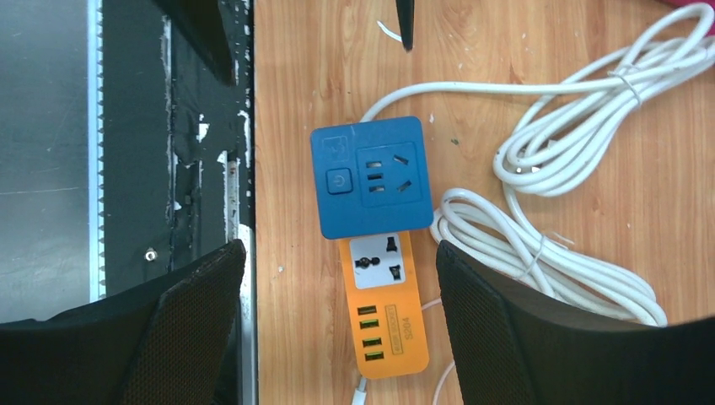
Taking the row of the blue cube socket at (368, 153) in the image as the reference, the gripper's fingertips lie below it.
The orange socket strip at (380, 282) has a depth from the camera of 24 centimeters.
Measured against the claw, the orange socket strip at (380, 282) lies right.
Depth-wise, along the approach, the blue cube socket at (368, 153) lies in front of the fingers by 6 centimeters.
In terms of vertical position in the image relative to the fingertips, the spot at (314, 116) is further up.
